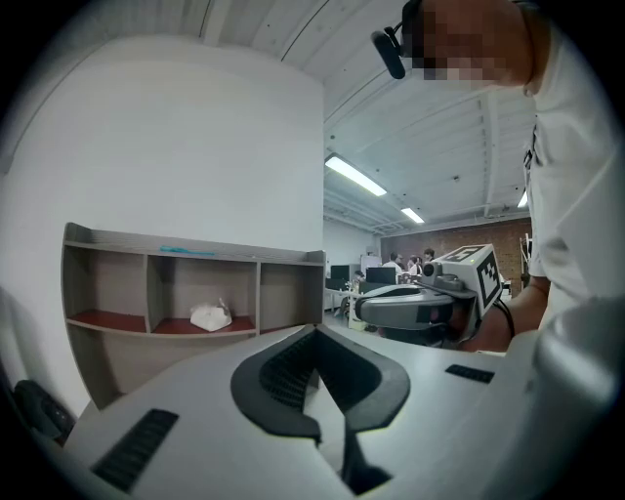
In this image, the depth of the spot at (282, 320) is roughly 59 centimeters.
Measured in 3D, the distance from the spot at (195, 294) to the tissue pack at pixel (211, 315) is 13 centimeters.
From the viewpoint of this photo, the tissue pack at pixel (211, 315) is 35 centimeters away.
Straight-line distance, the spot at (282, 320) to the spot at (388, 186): 308 centimeters.
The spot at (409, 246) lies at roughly 439 centimeters from the camera.
